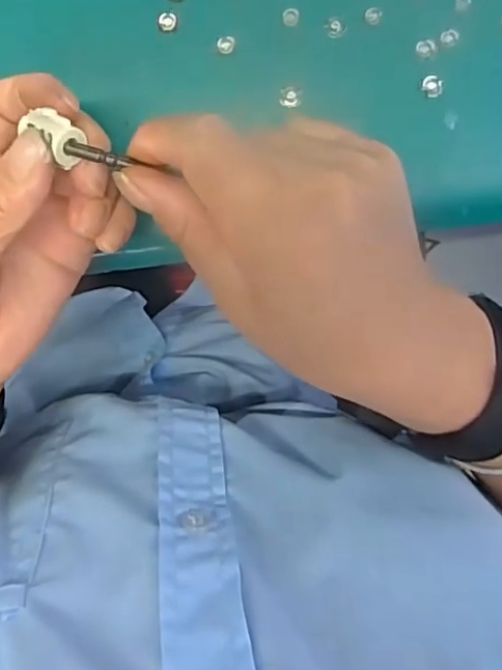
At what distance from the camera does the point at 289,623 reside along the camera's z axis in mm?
221

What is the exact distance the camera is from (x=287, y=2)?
265 mm

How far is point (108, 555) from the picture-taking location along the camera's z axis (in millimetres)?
237

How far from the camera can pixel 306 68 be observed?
27.2 cm

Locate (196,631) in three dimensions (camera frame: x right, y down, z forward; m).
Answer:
(-0.019, 0.095, 0.215)

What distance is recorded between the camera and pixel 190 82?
0.268 metres

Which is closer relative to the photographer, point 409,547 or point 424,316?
point 424,316

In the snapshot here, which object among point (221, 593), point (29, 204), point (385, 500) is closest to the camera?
point (29, 204)

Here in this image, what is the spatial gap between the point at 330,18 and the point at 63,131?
0.144 meters

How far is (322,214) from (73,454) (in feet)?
0.558

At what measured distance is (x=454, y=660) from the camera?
0.216 metres

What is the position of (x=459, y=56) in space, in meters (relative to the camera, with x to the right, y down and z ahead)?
(0.094, -0.127, 0.273)

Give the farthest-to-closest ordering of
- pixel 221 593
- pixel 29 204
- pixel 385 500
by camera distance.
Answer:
pixel 385 500 > pixel 221 593 > pixel 29 204

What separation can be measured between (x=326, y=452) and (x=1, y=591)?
0.138 m

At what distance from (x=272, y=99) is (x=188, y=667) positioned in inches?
8.77

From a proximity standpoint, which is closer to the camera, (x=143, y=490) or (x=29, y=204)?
(x=29, y=204)

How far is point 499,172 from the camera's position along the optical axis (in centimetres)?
28.6

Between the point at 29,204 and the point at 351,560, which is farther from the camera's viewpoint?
the point at 351,560

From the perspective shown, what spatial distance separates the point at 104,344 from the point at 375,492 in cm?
24.8

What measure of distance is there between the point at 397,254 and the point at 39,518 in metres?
0.174

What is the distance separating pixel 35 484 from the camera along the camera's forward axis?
0.268 metres

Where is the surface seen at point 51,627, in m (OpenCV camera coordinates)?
(-0.067, 0.094, 0.212)

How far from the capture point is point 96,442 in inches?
11.38
